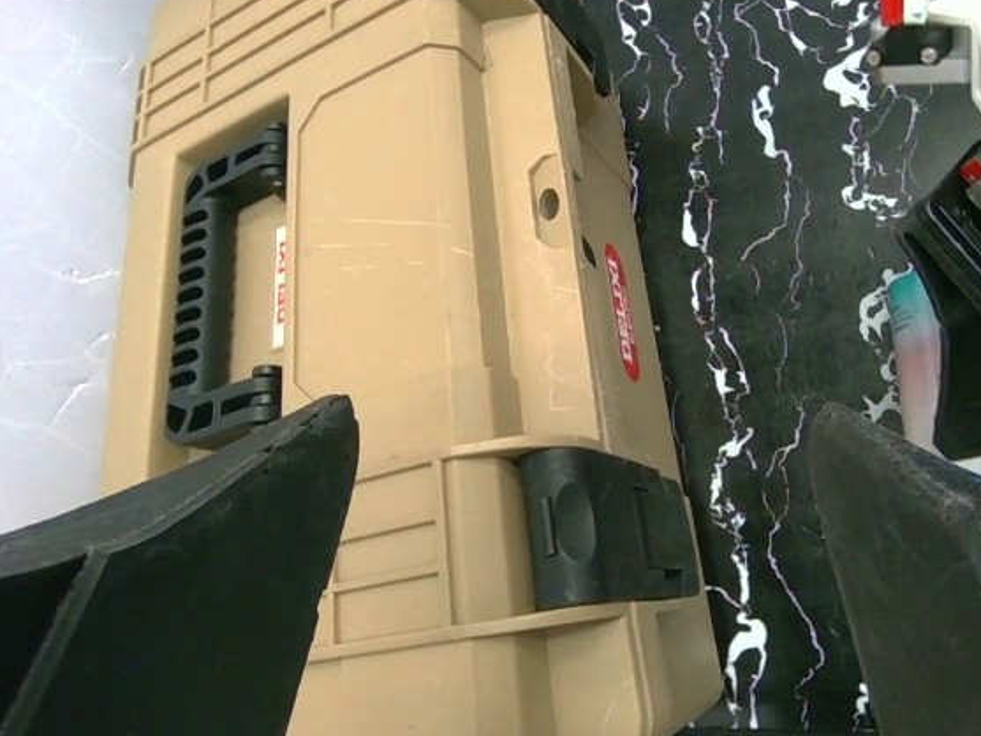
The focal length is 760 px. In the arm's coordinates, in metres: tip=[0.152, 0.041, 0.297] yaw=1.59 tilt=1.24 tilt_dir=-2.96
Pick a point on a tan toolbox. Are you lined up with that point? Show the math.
Tan toolbox: at (384, 259)
Going straight down, the gripper lands at: (825, 513)
Error right in the image ≈ -0.119 m
Error up in the image ≈ 0.082 m
Image right, in the arm's axes = (cos(yaw), sin(yaw)) = (cos(1.59), sin(1.59)) = (-0.019, 1.000)
Image up, in the arm's axes = (-sin(yaw), cos(yaw)) = (-1.000, -0.019)
Move = error right · image right + error up · image up = -0.119 · (-0.019, 1.000) + 0.082 · (-1.000, -0.019) = (-0.080, -0.121) m
New position = tip + move = (0.152, 0.041) + (-0.080, -0.121) = (0.072, -0.080) m
Length of the move = √((-0.080)² + (-0.121)²) = 0.145 m
Lined up (within 0.02 m)? 0.145 ≥ 0.02, so no
